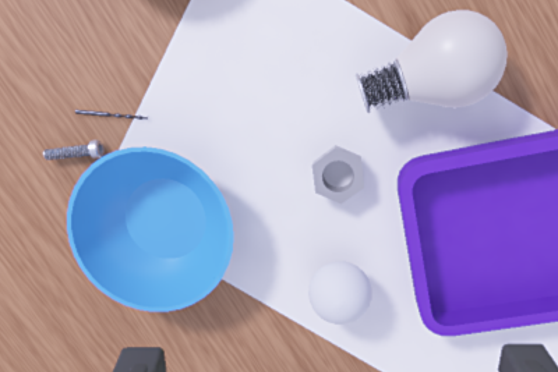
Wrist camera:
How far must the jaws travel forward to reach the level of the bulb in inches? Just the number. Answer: 8.3
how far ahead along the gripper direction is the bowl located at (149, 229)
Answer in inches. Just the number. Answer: 10.1
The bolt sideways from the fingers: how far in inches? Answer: left by 6.1
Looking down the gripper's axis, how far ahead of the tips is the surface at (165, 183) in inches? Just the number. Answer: 10.3
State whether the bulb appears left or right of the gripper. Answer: right
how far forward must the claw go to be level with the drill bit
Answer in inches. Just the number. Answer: 10.8
